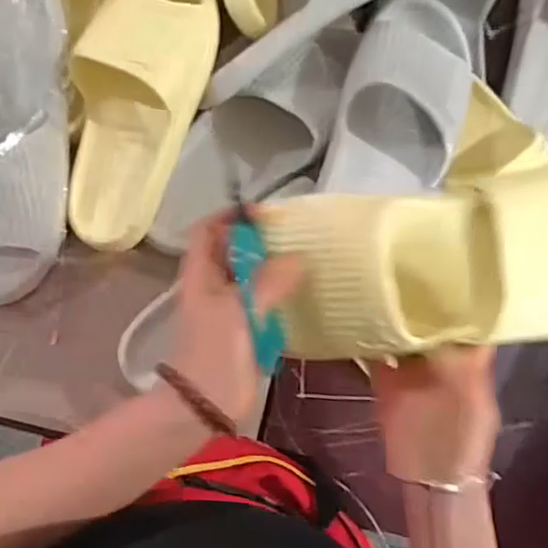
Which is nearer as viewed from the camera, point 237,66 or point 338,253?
point 338,253

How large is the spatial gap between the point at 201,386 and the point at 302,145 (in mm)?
331

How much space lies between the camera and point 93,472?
307 mm

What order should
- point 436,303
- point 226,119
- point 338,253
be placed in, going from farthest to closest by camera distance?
1. point 226,119
2. point 436,303
3. point 338,253

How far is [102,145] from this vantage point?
534 millimetres

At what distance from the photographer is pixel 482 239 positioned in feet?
1.228

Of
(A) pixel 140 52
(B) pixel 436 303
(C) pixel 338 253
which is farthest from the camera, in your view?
(A) pixel 140 52

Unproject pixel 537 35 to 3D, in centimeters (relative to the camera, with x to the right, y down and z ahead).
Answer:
(25.2, -22.9, 62.2)

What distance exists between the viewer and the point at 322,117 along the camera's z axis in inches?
21.23

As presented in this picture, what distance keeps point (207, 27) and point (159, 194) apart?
5.65 inches

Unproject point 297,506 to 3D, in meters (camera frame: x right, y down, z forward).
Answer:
(0.014, 0.153, 0.395)

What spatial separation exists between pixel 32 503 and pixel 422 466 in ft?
0.770

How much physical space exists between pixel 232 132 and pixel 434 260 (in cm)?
26.4

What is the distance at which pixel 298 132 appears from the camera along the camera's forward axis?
57.8cm

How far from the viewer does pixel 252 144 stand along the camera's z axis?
0.583 m

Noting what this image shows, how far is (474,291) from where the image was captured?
1.252 ft

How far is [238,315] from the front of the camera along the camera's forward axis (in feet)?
1.058

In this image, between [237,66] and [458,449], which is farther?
[237,66]

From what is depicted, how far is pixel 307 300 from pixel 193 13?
28.8cm

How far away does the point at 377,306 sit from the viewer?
1.141 ft

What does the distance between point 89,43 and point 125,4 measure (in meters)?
0.043

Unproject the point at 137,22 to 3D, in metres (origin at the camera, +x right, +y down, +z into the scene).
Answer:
(-0.112, -0.202, 0.496)

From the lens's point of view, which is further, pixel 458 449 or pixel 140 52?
pixel 140 52
